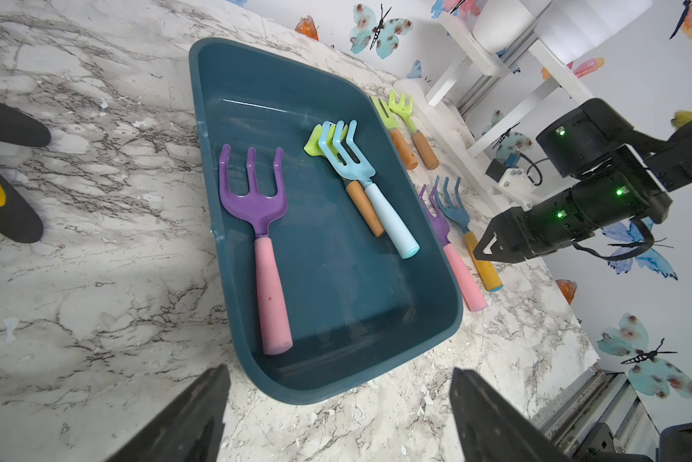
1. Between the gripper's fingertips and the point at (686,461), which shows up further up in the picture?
The gripper's fingertips
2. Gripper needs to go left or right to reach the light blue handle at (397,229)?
Right
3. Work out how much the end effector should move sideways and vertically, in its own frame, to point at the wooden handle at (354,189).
Right by 22 millimeters, down by 36 millimeters
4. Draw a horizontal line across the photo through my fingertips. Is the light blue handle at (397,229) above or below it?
Above
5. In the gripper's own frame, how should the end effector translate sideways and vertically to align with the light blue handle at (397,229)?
Right by 74 millimeters, down by 66 millimeters
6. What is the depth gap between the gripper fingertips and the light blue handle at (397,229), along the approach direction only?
236 millimeters
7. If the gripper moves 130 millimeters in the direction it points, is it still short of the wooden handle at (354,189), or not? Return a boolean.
True
